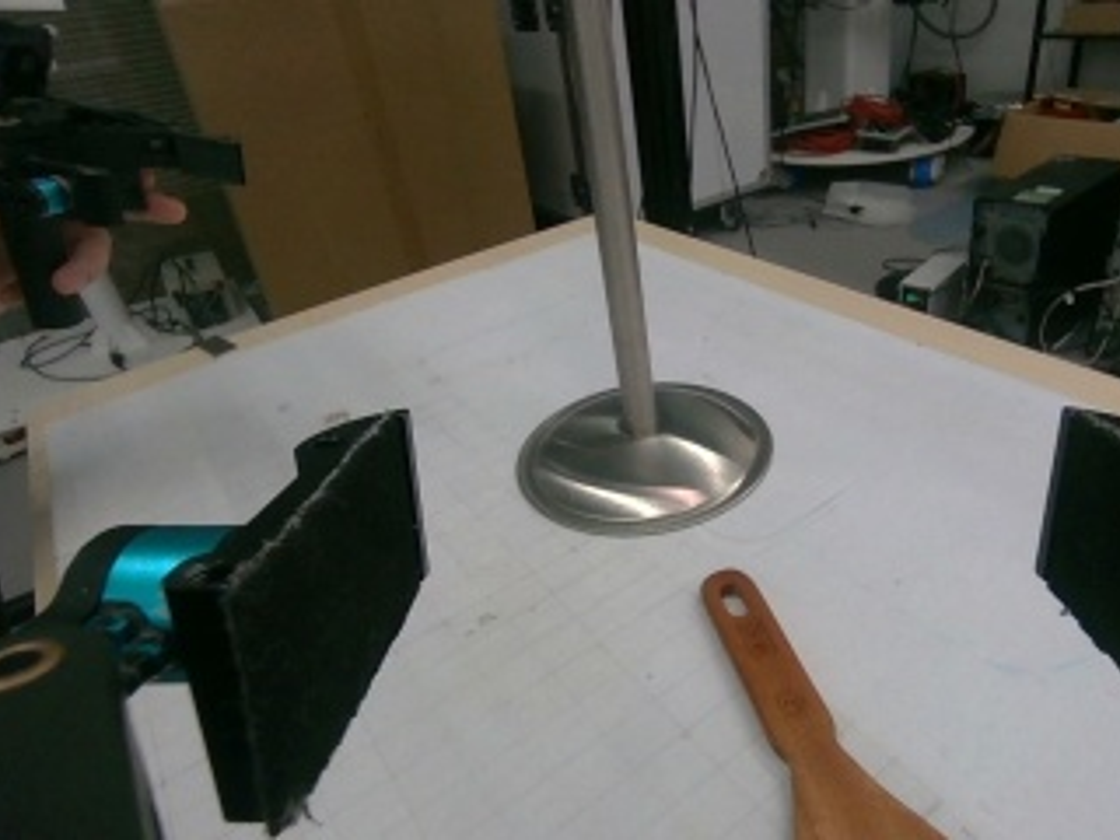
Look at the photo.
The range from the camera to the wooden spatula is 27 centimetres.
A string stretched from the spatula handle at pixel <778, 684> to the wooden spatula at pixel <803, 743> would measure 3 centimetres.
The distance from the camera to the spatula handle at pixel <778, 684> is 29 centimetres.
